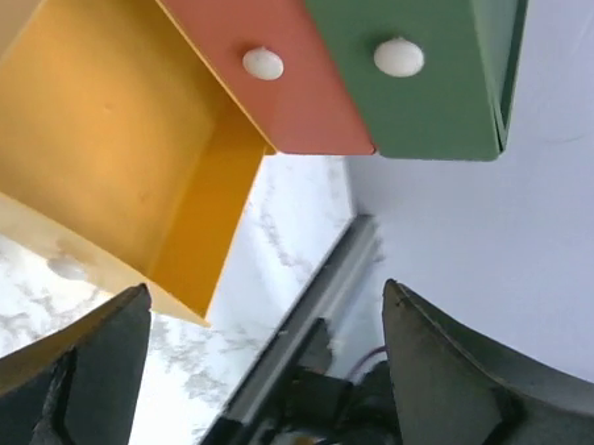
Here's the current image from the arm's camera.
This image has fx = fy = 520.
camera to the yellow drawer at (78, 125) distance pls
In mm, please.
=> About 292 millimetres.
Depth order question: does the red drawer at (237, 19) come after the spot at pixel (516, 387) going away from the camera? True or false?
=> true
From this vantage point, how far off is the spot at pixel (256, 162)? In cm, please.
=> Its depth is about 36.1 centimetres.
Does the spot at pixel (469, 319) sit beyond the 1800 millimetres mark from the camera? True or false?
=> false
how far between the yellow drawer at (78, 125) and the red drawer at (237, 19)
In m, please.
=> My estimate is 0.115 metres.
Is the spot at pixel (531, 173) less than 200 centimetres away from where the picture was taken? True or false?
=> true
